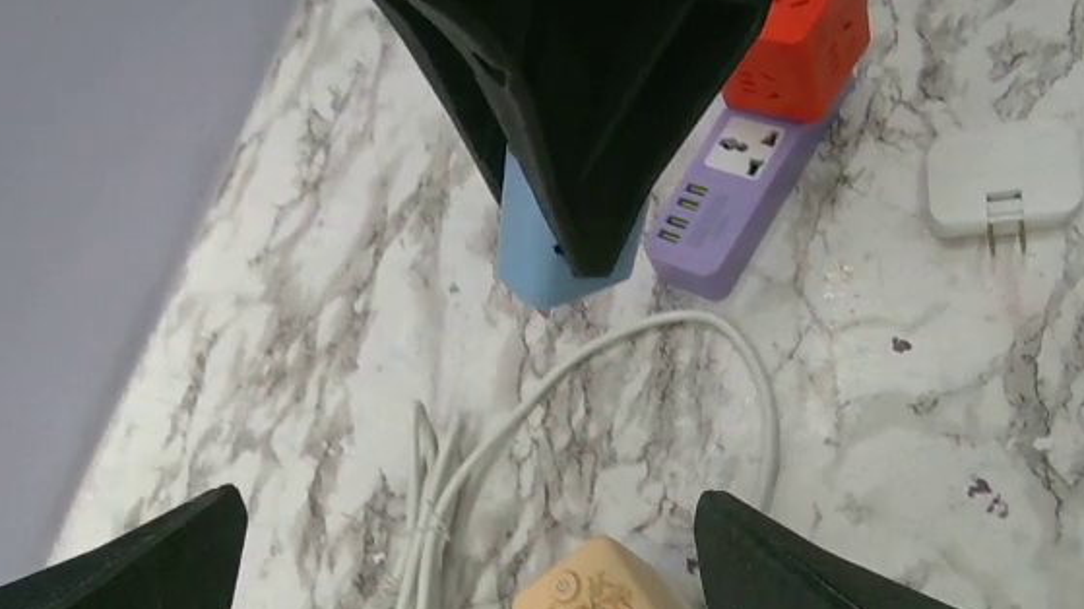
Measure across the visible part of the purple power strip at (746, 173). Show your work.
Real size ≈ 5.6 cm
Edges: (702, 147), (787, 198)
Size in pixels = √((787 − 702)² + (198 − 147)²) = 99 px
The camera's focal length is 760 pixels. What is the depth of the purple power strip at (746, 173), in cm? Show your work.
Distance from the camera = focal length × real size / size in pixels = 760 × 5.6 / 99 = 43.0 cm
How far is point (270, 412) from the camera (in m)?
0.561
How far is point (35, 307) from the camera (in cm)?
57.8
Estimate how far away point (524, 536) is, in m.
0.440
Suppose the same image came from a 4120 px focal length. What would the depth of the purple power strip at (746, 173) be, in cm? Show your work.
Distance from the camera = focal length × real size / size in pixels = 4120 × 5.6 / 99 = 233.1 cm
